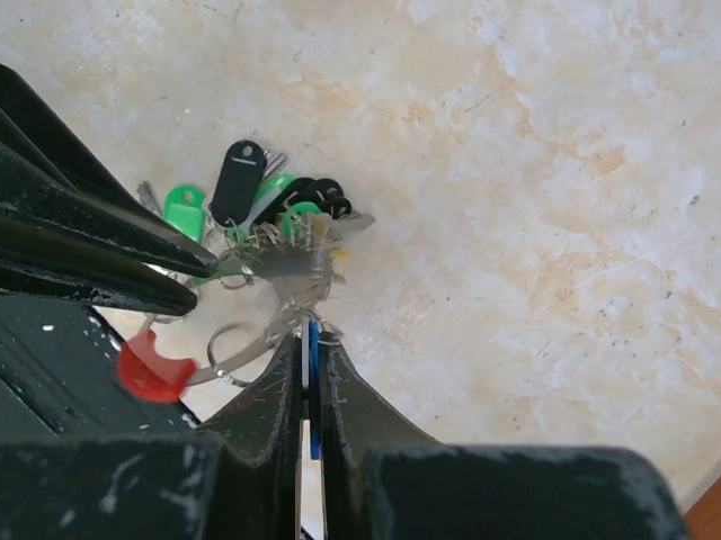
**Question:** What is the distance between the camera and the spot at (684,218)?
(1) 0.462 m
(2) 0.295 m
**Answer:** (2) 0.295 m

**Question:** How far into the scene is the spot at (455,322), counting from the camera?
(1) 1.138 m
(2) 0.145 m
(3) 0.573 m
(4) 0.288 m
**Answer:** (4) 0.288 m

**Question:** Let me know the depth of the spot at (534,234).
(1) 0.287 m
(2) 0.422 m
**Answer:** (1) 0.287 m

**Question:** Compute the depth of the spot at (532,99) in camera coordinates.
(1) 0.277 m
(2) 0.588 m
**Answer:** (1) 0.277 m

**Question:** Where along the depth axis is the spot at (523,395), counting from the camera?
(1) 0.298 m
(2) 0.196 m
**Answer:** (1) 0.298 m

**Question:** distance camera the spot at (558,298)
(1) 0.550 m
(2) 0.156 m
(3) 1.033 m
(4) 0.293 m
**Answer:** (4) 0.293 m

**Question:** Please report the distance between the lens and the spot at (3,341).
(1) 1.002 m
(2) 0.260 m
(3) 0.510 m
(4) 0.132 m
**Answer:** (2) 0.260 m

